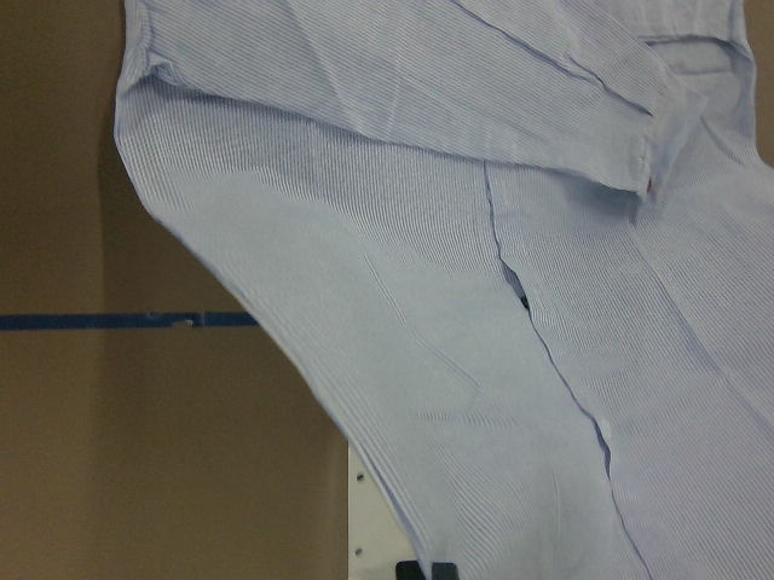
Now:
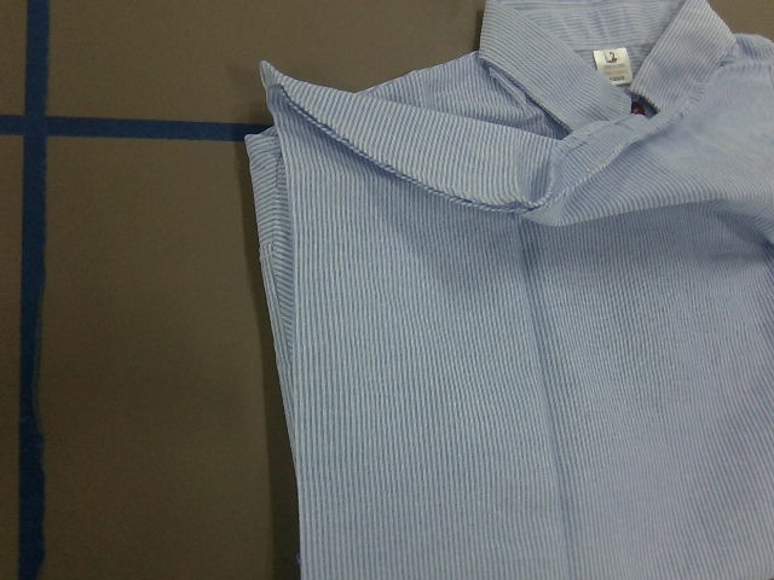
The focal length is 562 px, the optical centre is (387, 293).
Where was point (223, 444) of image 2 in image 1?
out of view
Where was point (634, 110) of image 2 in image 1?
out of view
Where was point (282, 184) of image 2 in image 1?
out of view
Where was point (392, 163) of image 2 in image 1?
out of view
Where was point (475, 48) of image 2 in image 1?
out of view
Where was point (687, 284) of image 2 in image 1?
out of view
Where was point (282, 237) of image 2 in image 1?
out of view
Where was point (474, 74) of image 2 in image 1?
out of view
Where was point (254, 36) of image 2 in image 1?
out of view
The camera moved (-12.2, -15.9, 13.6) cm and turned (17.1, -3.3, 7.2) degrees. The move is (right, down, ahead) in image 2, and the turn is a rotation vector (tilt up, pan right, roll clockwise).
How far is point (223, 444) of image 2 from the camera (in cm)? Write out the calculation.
Match in image 1: out of view, so can't triangulate
Depth by eye: about 25.8 cm
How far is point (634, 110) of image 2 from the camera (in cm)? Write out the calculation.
Match in image 1: out of view, so can't triangulate
Depth by eye: about 35.0 cm
